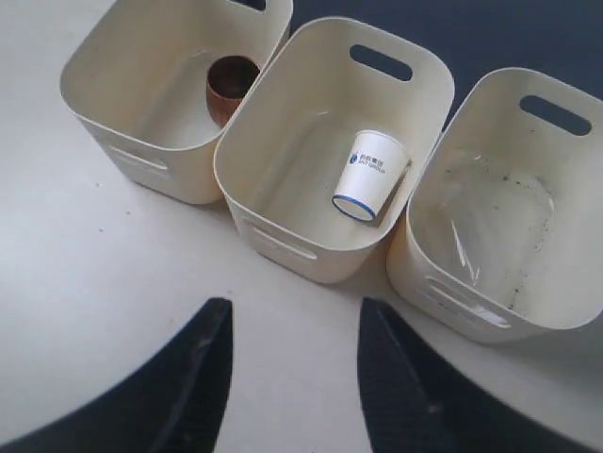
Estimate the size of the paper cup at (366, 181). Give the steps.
Real size ≈ 10.0 cm
Edges: (349, 215), (389, 136)
Apparent size = √((389 - 349)² + (215 - 136)²) = 89 px
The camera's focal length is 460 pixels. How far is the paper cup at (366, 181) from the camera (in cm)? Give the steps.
Depth = focal length · real size / apparent size = 460 · 10.0 / 89 = 51.7 cm
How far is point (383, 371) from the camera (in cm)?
9.5
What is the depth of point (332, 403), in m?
0.472
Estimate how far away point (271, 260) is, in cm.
53.3
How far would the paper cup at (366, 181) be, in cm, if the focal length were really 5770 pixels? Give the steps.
Depth = focal length · real size / apparent size = 5770 · 10.0 / 89 = 648.3 cm
